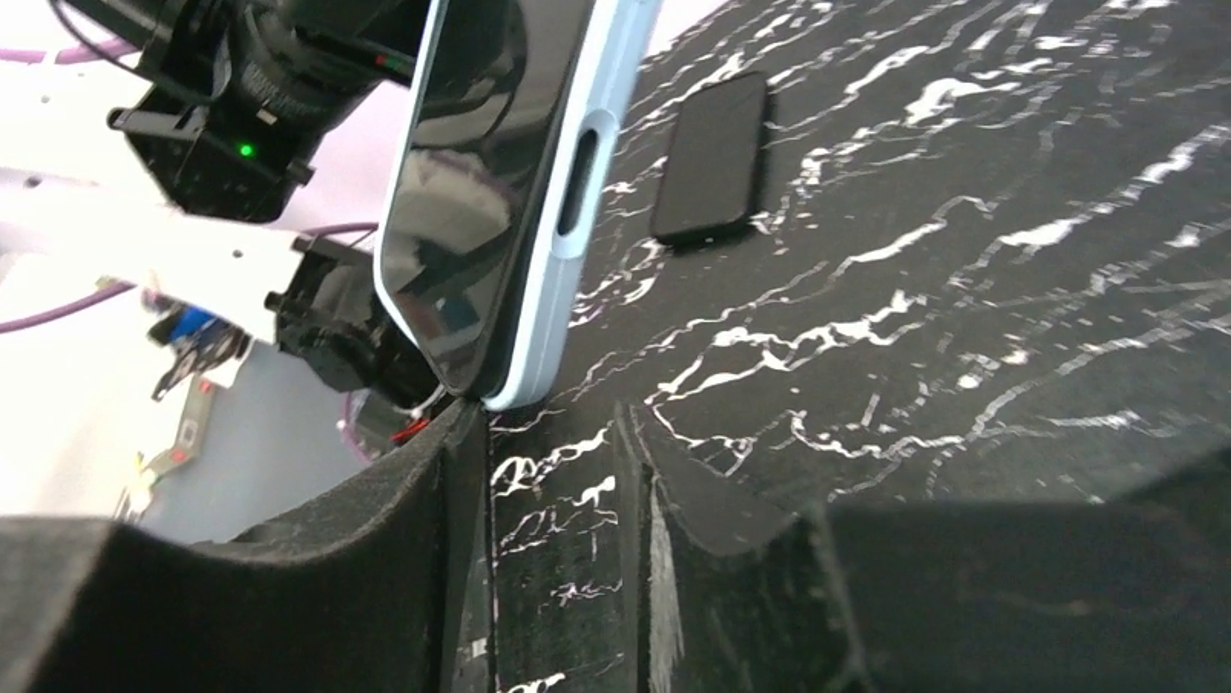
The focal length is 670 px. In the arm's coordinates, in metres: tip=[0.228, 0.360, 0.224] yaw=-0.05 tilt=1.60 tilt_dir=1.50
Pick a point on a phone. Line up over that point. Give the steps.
Phone: pixel (704, 206)
Spot straight below the gripper: (835, 643)
Gap right in the picture ≈ -0.008 m
Gap up in the picture ≈ 0.278 m
Picture right, in the arm's axes = (cos(yaw), sin(yaw)) = (cos(-0.05), sin(-0.05)) = (0.999, -0.050)
Picture up, in the arm's axes = (-sin(yaw), cos(yaw)) = (0.050, 0.999)
Move = gap right · picture right + gap up · picture up = -0.008 · (0.999, -0.050) + 0.278 · (0.050, 0.999) = (0.006, 0.278) m
Goal = tip + move = (0.228, 0.360) + (0.006, 0.278) = (0.234, 0.638) m
Length of the move = √(0.006² + 0.278²) = 0.278 m
Lined up to begin with (within 0.02 m)? 0.278 ≥ 0.02, so no
